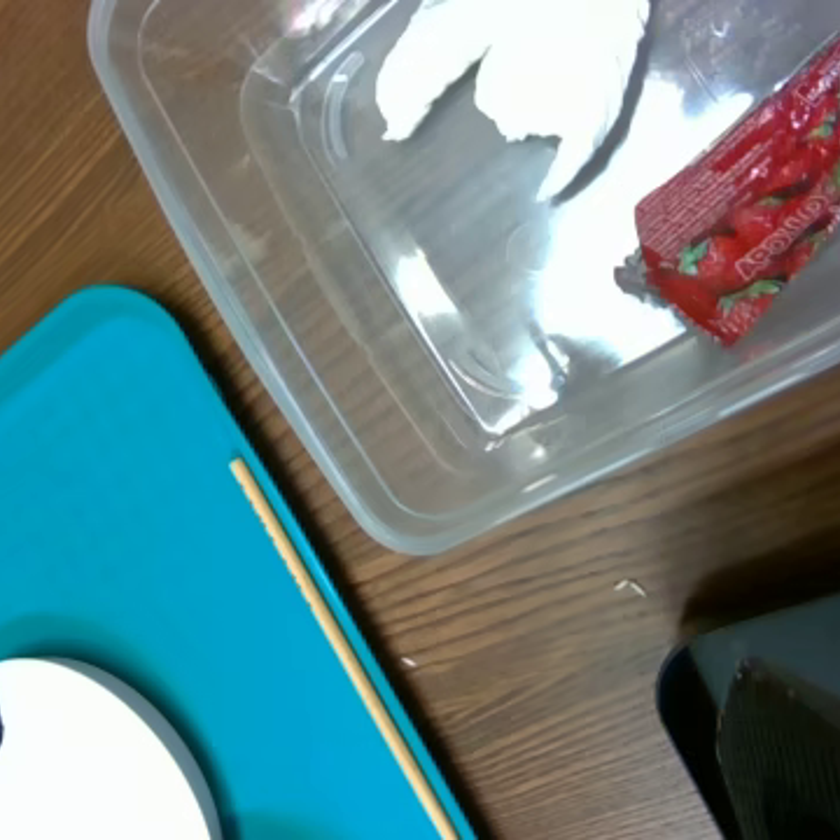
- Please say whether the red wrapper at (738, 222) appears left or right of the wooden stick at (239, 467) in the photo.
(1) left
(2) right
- 2
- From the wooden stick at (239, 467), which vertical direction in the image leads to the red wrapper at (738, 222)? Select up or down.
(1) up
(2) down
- 1
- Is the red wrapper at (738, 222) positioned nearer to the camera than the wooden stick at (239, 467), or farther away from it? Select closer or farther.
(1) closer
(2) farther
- 1
